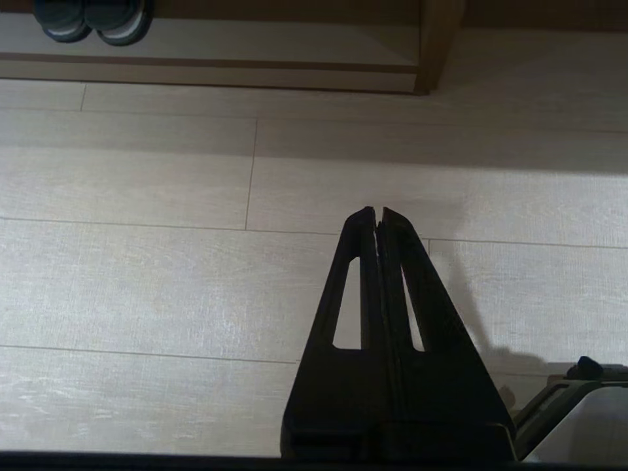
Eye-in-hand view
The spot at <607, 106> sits 67.8 cm from the camera.
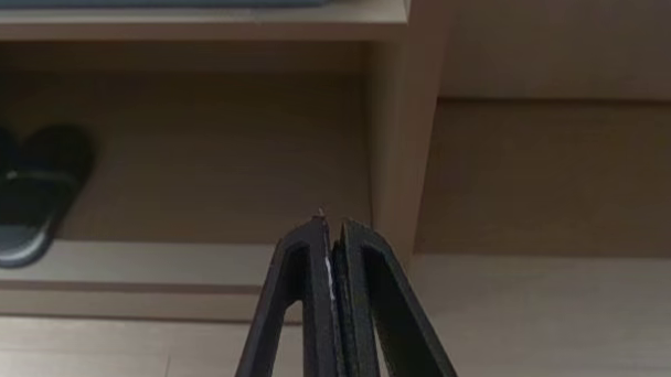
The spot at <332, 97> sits 121.3 cm from the camera.
